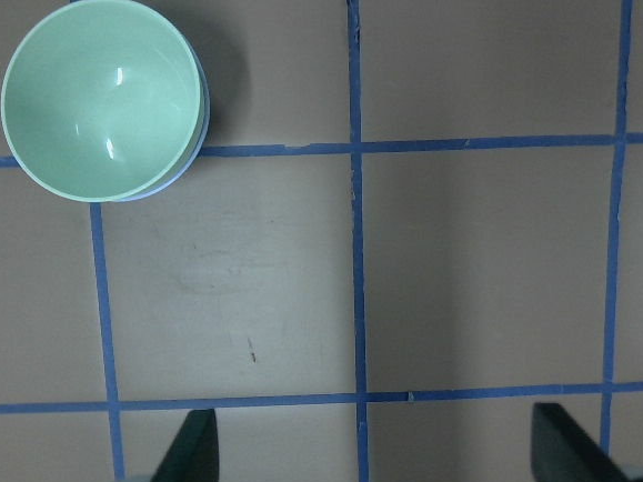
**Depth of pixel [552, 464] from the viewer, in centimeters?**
13.2 cm

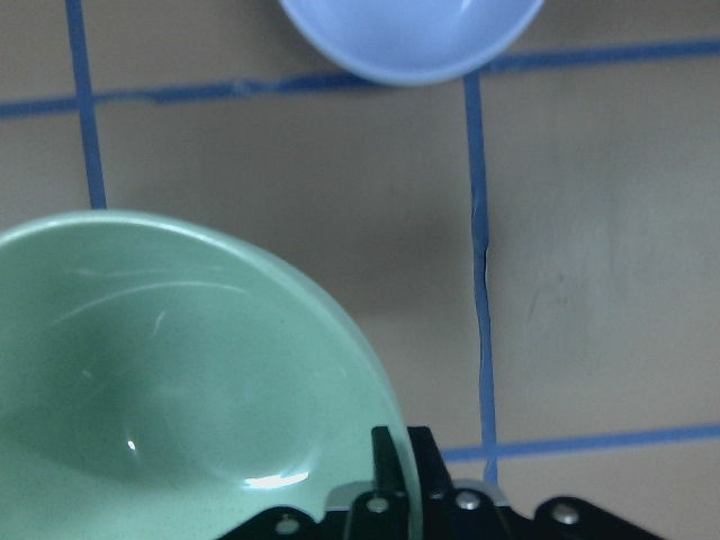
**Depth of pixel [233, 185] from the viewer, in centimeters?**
32.3 cm

